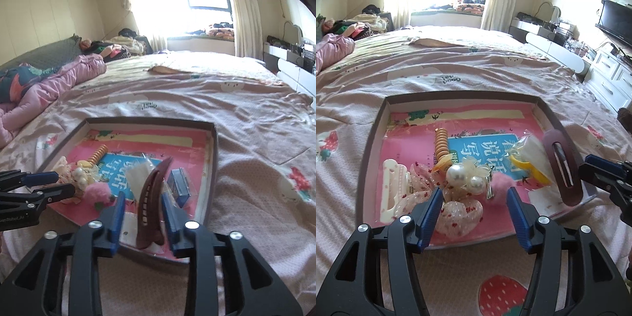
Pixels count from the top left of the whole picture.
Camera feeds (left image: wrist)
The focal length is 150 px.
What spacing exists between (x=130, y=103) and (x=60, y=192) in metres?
0.357

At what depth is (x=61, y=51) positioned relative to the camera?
4.092 ft

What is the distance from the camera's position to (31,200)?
0.101 meters

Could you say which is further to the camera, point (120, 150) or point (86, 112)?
point (86, 112)

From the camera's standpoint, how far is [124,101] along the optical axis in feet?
1.487

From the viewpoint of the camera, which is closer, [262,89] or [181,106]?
[181,106]

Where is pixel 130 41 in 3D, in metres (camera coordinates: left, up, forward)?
(0.358, 1.765, 1.741)

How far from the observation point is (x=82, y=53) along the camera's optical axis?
155.3cm

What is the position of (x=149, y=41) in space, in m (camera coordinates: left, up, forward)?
(0.081, 2.002, 1.998)

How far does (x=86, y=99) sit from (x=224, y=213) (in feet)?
2.039

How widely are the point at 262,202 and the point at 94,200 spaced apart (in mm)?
231

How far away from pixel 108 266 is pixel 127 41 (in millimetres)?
2511

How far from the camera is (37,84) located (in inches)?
23.69

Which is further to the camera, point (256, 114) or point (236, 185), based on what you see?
point (256, 114)

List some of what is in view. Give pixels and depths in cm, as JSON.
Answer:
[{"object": "brown hair clip", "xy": [152, 194], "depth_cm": 11.9}]

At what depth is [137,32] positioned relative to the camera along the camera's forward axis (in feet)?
6.363

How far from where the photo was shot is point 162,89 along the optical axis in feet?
1.566

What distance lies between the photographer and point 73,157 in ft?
0.939
